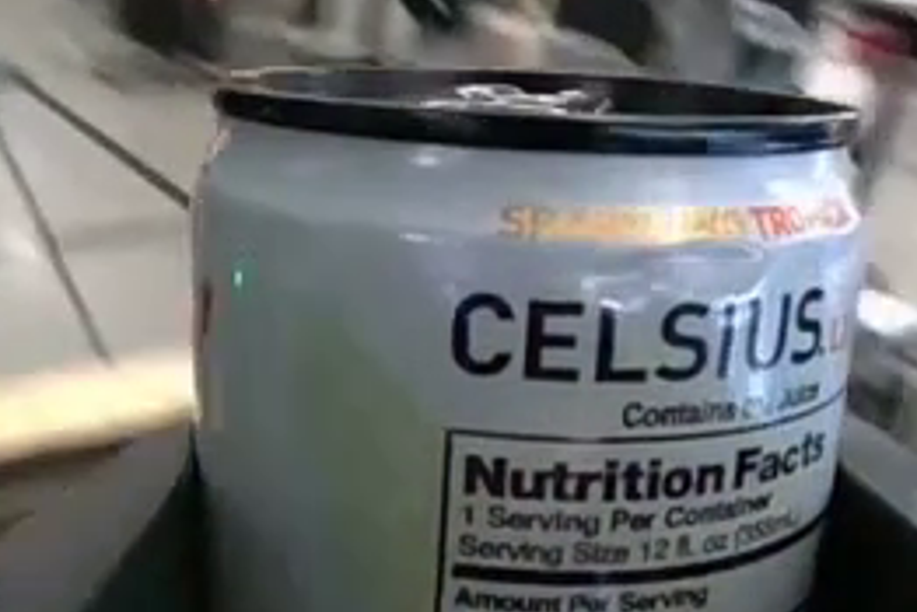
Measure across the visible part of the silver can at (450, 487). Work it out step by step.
True size ≈ 4.7 cm
Opposite edges: (208, 487), (827, 487)
Size in the image = 827 − 208 = 619 px
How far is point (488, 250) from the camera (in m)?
0.073
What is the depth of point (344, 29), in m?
5.079
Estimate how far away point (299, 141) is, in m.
0.079
